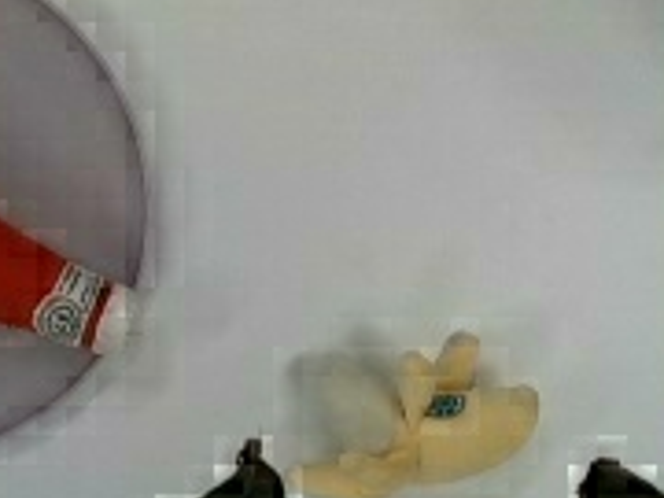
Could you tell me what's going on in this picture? A robot's wrist or hand-held gripper is looking at a pale surface, with its dark tips showing along the bottom edge. On the left, a red object with a white end and a printed label rests on a round grey-purple dish. Near the bottom is a soft-looking yellowish object with a small dark patch, next to a pale rounded shape.
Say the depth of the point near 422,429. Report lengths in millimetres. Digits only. 569
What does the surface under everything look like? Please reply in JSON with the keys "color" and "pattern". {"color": "pale grey-white", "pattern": "plain"}
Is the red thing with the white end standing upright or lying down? It's lying down on its side.
